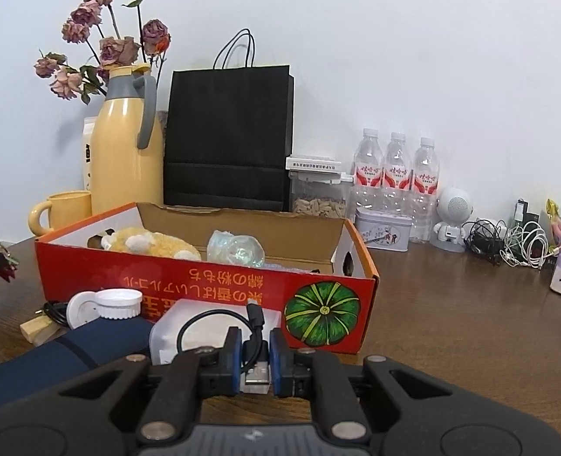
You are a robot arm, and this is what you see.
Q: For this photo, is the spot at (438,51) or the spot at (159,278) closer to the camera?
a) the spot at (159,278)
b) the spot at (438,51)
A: a) the spot at (159,278)
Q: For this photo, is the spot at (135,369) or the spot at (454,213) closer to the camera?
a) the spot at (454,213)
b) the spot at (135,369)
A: b) the spot at (135,369)
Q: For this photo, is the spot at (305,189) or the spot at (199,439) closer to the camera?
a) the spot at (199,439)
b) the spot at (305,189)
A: a) the spot at (199,439)
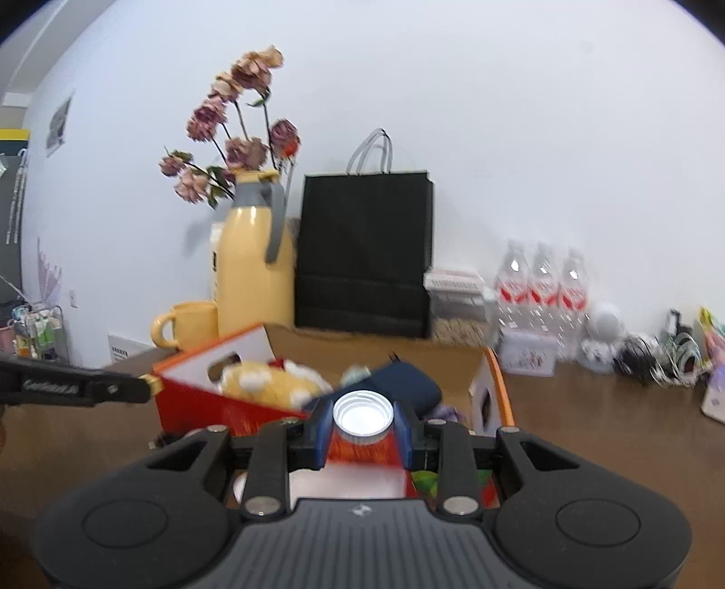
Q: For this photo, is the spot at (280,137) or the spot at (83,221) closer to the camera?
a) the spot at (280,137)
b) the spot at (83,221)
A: a) the spot at (280,137)
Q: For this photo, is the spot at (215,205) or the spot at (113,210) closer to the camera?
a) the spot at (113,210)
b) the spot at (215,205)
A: b) the spot at (215,205)
